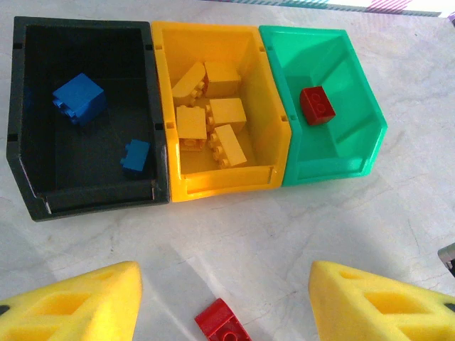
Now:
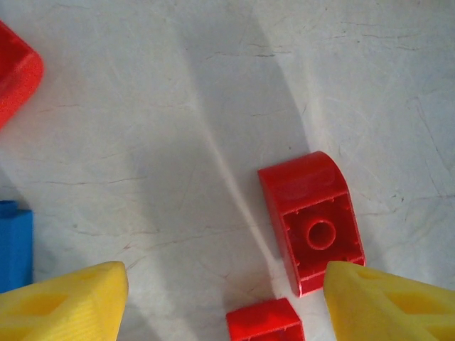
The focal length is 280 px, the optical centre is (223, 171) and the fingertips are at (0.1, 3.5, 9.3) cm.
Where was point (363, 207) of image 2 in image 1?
[252, 316]
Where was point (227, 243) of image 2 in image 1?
out of view
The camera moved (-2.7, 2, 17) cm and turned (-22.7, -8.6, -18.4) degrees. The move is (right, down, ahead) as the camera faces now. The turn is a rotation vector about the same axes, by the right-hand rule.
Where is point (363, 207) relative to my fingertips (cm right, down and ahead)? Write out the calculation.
In image 1: (252, 316)
Lens distortion: small
Corrected for the turn = (252, 316) rotated by (22.7, 8.6, 18.4) degrees = (263, 204)
Disparity in x = 263 - 363 = -100 px
Pixels from centre = 263 - 223 = 40 px
Depth = (focal length * move right - pixels from centre * move ahead) / disparity = (280 * (-2.7) - 40 * 17) / (-100) = (-756 - 680) / (-100) = -1436 / (-100) = 14.4 cm
Right of the camera = (x - centre x) * depth / focal length = (363 - 223) * 14.4 / 280 = 7.2 cm
Down from the camera = (y - centre y) * depth / focal length = (207 - 171) * 14.4 / 280 = 1.9 cm
From the fingertips = (right, down, depth) - fingertips = (7.2, 1.9, 14.4) - (0.1, 3.5, 9.3) = (7.1, -1.6, 5.1) cm
Is that point where the fingertips would close? no
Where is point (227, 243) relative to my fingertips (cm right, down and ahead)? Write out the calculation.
In image 1: out of view, so can't triangulate
Estimated depth: about 13.6 cm
Right of the camera = (x - centre x) * depth / focal length = (227 - 223) * 13.6 / 280 = 0.2 cm
Down from the camera = (y - centre y) * depth / focal length = (243 - 171) * 13.6 / 280 = 3.5 cm
From the fingertips = (right, down, depth) - fingertips = (0.2, 3.5, 13.6) - (0.1, 3.5, 9.3) = (0.1, 0.0, 4.3) cm
Is that point where the fingertips would close? no
